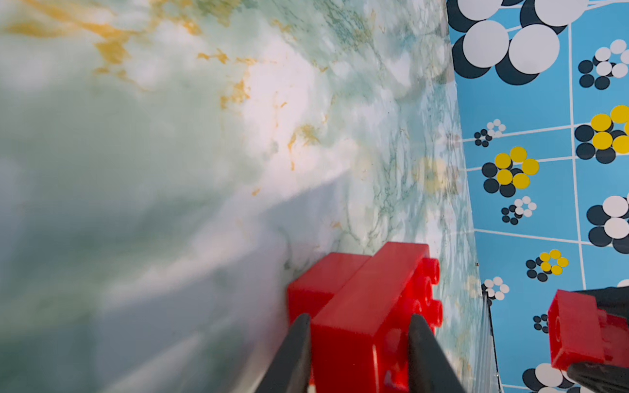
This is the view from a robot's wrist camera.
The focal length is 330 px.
**Tell me the distance from the viewpoint to the surface at (342,116). Give it in centimeters. Number only.**
15.8

**Please tell me whether the squarish brick located at (318,287) or the surface at (118,313) is farther from the camera.**
squarish brick located at (318,287)

**For this image, determine the depth of the surface at (342,337). Give it in centimeters. Number only.**
8.7

**does the surface at (317,382) sit further than 6 centimeters away from the lens**
Yes.

**From this vantage point, how far off is the surface at (207,392)? Give it in centimeters. Number only.**
9.1

